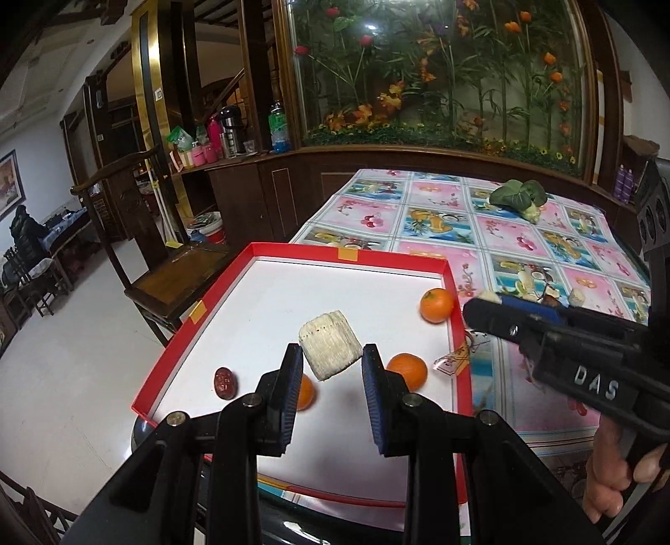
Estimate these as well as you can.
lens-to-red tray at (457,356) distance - 18.6 cm
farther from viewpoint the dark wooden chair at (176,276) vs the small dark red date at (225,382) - The dark wooden chair
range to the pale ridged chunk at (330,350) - 11.1 cm
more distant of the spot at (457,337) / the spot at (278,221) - The spot at (278,221)
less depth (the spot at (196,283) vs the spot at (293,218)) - The spot at (196,283)
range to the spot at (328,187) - 145.3 cm
